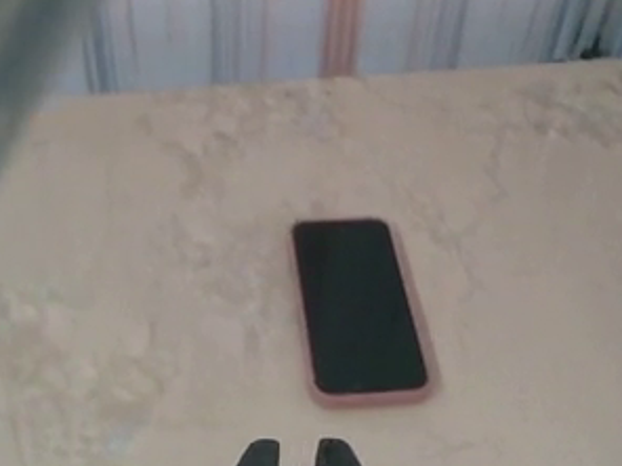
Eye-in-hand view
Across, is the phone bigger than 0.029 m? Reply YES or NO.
YES.
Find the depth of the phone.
0.507 m.
